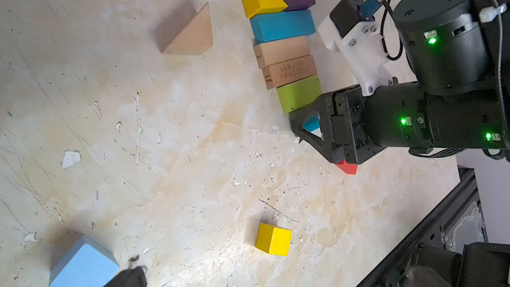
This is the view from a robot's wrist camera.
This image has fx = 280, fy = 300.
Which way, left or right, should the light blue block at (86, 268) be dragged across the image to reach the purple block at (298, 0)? Right.
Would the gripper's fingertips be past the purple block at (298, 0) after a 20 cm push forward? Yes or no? No.
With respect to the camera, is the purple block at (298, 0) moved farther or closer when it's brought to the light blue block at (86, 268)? Closer.
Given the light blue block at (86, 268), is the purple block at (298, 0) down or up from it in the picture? Up.
